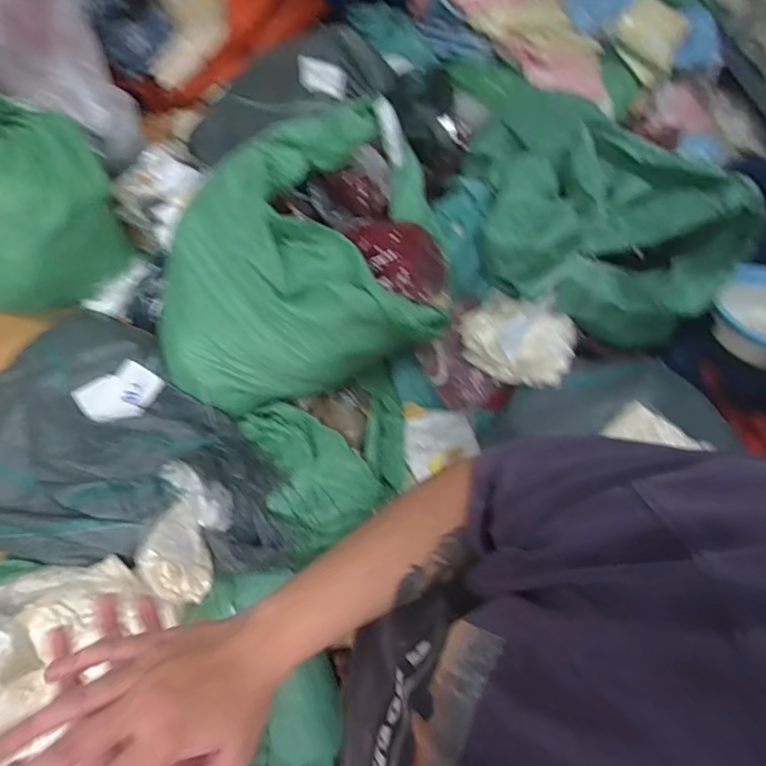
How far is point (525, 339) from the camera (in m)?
1.277
